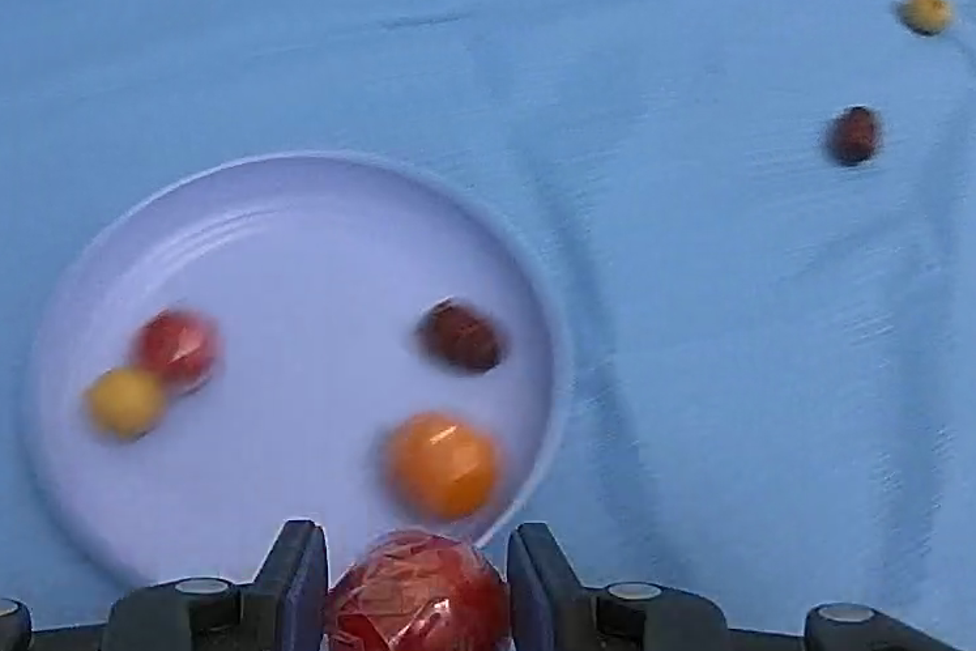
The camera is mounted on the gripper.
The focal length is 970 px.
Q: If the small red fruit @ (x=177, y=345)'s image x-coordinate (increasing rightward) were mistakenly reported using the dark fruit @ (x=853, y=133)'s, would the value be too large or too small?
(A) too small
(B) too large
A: B
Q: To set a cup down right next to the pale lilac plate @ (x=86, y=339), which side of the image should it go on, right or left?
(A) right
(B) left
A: B
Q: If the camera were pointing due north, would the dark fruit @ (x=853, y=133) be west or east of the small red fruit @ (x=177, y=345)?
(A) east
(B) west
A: A
